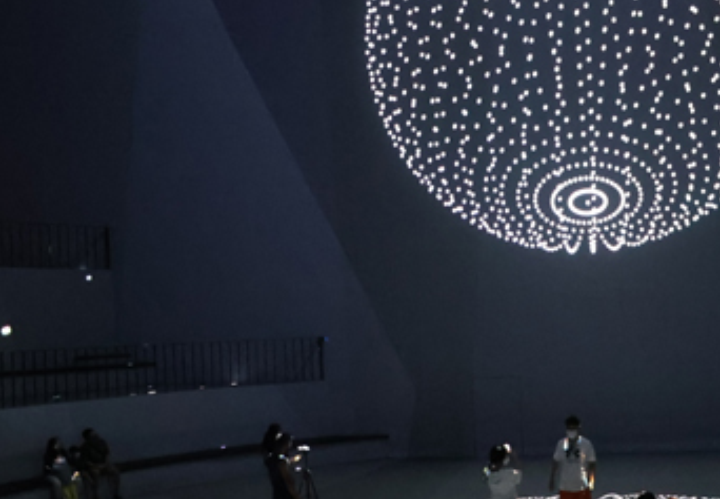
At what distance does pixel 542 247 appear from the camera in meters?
13.8

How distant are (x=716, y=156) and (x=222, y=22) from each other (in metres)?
7.47

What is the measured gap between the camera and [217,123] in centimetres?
1509

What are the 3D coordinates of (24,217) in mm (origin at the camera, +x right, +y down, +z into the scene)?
(-4969, -428, 15758)

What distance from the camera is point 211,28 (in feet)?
49.7

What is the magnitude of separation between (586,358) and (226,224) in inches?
225

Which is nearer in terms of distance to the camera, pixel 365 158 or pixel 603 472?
pixel 603 472

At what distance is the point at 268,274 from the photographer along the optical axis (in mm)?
14902

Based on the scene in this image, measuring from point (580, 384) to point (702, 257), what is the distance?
255 cm

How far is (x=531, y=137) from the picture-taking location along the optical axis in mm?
13381

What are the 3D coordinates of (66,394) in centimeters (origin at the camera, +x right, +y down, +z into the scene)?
(-380, 194, 1343)

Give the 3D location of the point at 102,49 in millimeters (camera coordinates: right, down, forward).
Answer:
(-3726, -2919, 15517)

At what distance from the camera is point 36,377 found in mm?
13731

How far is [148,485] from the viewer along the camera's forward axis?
12279 millimetres

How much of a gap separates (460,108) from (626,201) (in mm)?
2764

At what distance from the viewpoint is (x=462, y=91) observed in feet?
45.4

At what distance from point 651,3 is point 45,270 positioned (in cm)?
915

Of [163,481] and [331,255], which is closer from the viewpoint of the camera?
[163,481]

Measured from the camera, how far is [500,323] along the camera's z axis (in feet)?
46.1

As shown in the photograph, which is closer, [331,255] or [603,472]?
[603,472]

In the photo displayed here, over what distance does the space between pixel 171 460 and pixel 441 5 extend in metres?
7.09
